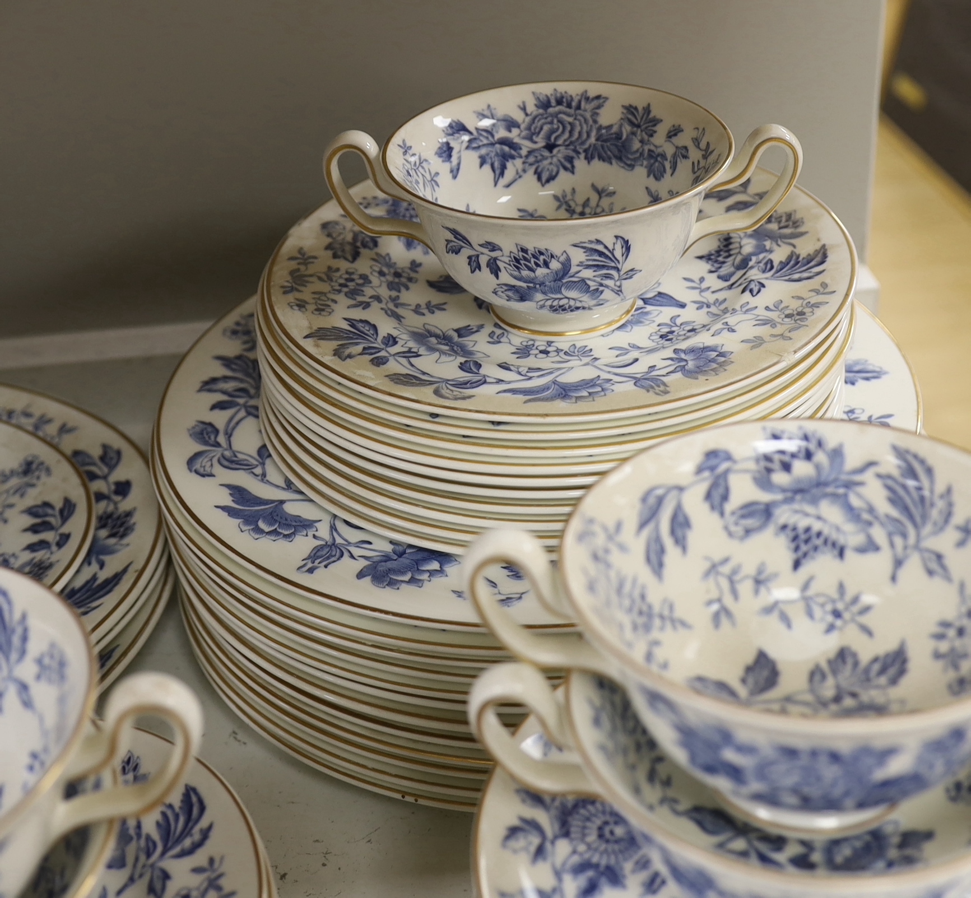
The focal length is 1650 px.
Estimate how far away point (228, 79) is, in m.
0.738
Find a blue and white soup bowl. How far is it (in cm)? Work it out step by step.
Location: (560, 194)
Endpoints: (339, 202), (793, 182)
Size in pixels = √((793 − 339)² + (202 − 182)²) = 454 px
Physical size ≈ 16.9 cm
Distance from the camera = focal length × physical size ÷ size in pixels = 1650 × 16.9 ÷ 454 = 61.4 cm
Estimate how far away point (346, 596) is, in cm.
55.7
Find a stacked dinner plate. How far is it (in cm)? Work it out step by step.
Location: (351, 585)
Endpoints: (187, 597), (916, 428)
Size in pixels = √((916 − 187)² + (597 − 428)²) = 748 px
Physical size ≈ 26.4 cm
Distance from the camera = focal length × physical size ÷ size in pixels = 1650 × 26.4 ÷ 748 = 58.2 cm
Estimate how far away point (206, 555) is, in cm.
58.1
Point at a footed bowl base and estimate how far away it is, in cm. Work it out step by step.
Location: (806, 819)
Endpoints: (723, 806), (890, 815)
Size in pixels = √((890 − 723)² + (815 − 806)²) = 167 px
Physical size ≈ 4.8 cm
Distance from the camera = focal length × physical size ÷ size in pixels = 1650 × 4.8 ÷ 167 = 47.4 cm
